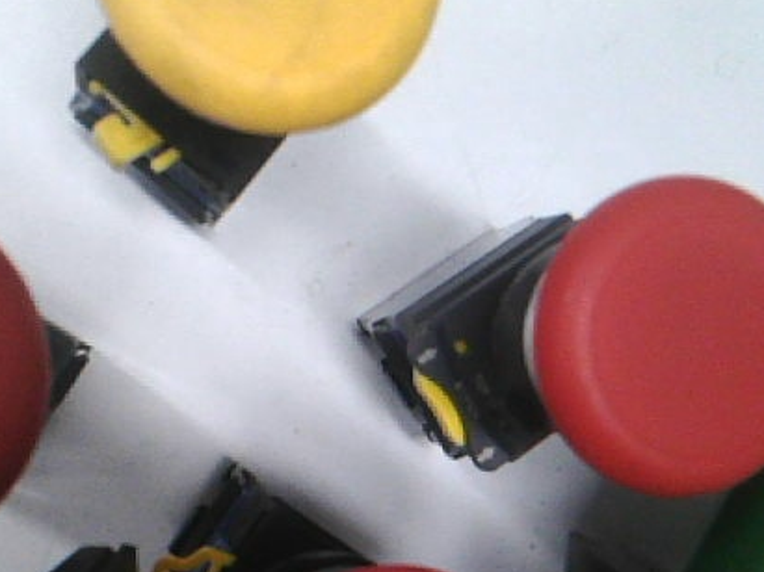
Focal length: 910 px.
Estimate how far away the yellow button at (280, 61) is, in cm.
9.8
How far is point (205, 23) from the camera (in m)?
0.093
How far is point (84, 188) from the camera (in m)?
0.161
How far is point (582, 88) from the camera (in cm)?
18.5
